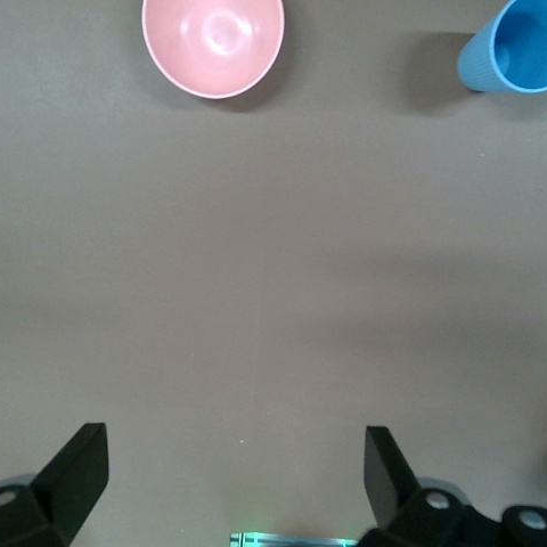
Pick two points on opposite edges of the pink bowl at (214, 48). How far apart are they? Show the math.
True size ≈ 12.7 cm
Opposite edges: (148, 49), (278, 49)
Size in the image = 278 − 148 = 130 px
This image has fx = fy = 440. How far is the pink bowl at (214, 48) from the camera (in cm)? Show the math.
Distance = focal length × true size ÷ size in the image = 440 × 12.7 ÷ 130 = 43.0 cm
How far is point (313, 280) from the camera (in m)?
0.540
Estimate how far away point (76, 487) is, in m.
0.126
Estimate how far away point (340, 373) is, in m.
0.574
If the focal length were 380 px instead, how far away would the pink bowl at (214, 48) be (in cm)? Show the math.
Distance = focal length × true size ÷ size in the image = 380 × 12.7 ÷ 130 = 37.1 cm
